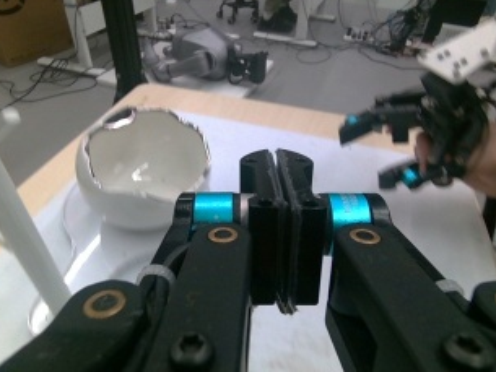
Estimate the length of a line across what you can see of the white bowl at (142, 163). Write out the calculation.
Real size ≈ 13.5 cm
Opposite edges: (97, 211), (182, 119)
Size in the image = sqrt((182 - 97)^2 + (211 - 119)^2) = 125 px
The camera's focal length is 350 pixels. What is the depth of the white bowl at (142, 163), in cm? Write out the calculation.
Depth = focal length * real size / size in the image = 350 * 13.5 / 125 = 37.8 cm
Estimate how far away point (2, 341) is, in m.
0.295
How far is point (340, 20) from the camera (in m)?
3.130
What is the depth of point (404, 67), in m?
2.471
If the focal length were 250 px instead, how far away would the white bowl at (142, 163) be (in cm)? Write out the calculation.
Depth = focal length * real size / size in the image = 250 * 13.5 / 125 = 27.0 cm
